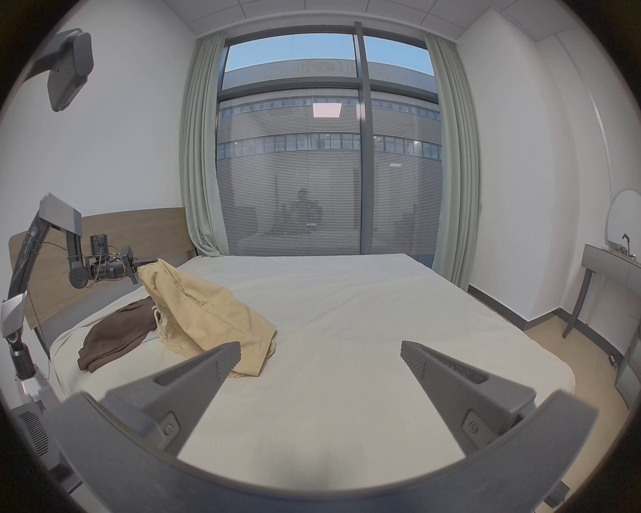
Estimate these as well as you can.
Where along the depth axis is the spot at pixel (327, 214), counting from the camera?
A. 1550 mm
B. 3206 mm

A

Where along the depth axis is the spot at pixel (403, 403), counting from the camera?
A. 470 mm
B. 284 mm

B

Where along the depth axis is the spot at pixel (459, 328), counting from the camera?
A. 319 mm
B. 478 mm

B

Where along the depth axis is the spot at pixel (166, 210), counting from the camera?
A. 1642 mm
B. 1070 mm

B

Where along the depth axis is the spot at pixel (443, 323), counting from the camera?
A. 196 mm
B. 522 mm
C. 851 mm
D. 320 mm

B

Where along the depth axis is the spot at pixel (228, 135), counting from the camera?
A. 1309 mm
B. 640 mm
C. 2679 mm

A

